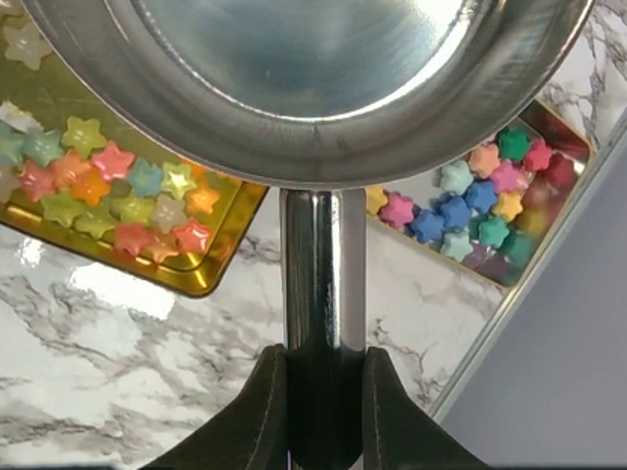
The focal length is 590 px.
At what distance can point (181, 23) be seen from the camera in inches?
4.93

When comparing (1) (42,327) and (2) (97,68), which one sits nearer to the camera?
(2) (97,68)

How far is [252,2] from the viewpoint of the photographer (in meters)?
0.127

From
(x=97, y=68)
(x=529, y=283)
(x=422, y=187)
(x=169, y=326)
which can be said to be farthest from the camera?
(x=529, y=283)

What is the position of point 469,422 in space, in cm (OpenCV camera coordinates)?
(13.4, 16.1, 48.9)

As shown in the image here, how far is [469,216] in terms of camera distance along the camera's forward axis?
41.5cm

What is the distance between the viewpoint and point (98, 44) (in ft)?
0.383

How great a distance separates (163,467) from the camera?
0.077 metres

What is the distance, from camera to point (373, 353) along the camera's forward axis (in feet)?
0.450

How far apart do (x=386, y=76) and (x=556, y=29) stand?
0.115ft

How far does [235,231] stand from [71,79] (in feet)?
0.392

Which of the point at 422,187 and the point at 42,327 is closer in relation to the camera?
the point at 42,327

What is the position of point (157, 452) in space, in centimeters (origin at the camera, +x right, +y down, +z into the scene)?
(-10.6, 14.9, 40.1)

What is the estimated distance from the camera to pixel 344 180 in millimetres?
120

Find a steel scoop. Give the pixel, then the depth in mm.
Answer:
(309,54), 128 mm

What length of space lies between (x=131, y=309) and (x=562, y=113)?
335mm

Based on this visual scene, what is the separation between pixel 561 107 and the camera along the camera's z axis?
0.436 m

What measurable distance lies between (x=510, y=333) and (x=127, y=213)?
1.092 feet
